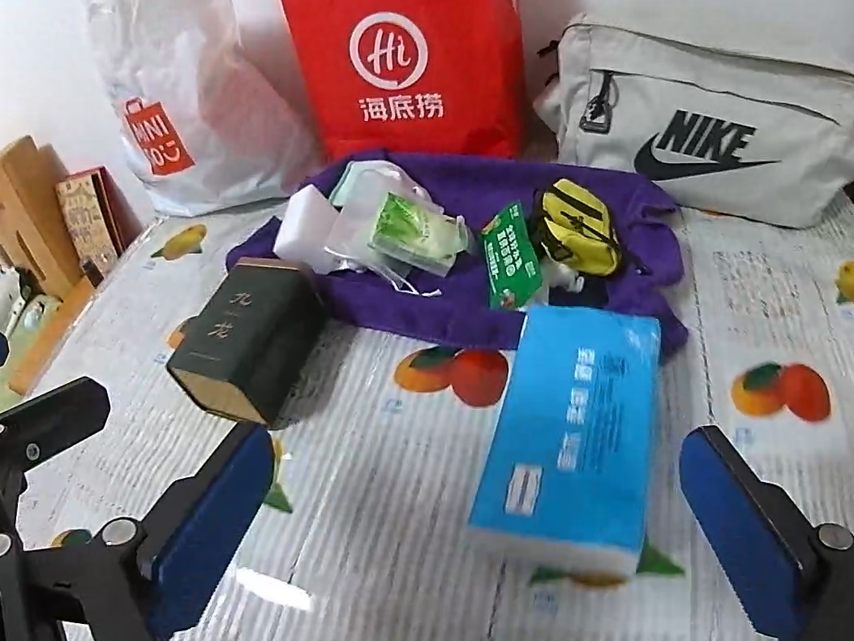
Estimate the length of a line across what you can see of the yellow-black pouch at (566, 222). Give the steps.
Actual size ~ 8.3 cm
Endpoints: (534, 206), (623, 250)
Size in pixels = sqrt((623 - 534)**2 + (250 - 206)**2) = 99 px
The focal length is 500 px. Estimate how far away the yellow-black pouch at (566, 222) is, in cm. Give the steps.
Distance = focal length * actual size / size in pixels = 500 * 8.3 / 99 = 41.9 cm
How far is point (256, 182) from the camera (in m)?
0.532
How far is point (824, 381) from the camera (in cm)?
30.7
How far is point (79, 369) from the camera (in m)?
0.397
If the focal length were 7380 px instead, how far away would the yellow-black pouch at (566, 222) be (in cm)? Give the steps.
Distance = focal length * actual size / size in pixels = 7380 * 8.3 / 99 = 618.7 cm
